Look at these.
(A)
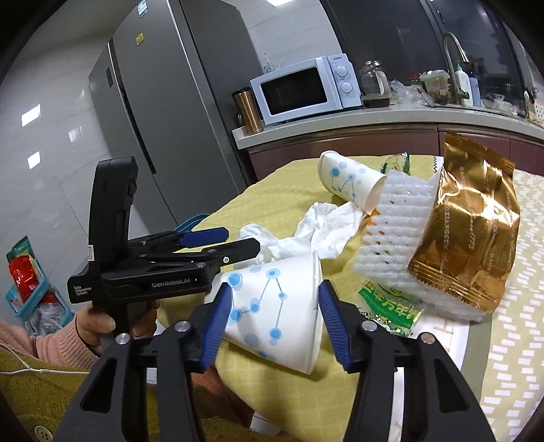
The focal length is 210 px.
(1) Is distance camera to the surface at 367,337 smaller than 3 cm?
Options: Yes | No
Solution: No
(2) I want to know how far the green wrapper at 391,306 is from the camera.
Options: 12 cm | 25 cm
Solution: 12 cm
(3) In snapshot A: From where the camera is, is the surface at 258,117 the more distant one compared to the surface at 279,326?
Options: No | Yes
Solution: Yes
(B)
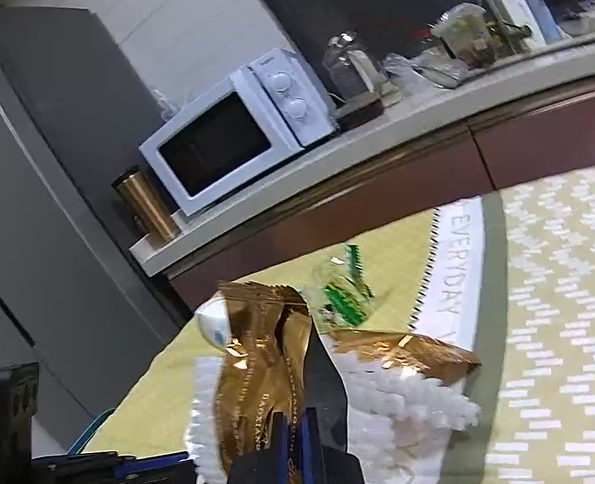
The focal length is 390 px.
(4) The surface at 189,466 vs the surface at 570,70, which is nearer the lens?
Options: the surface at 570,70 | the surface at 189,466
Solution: the surface at 189,466
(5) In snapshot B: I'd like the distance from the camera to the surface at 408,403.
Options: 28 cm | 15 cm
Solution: 15 cm
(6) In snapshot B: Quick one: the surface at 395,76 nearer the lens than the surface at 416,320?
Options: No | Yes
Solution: No
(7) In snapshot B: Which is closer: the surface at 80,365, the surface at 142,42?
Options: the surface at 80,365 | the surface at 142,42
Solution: the surface at 80,365
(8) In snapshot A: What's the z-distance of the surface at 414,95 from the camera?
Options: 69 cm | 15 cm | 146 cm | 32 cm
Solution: 69 cm
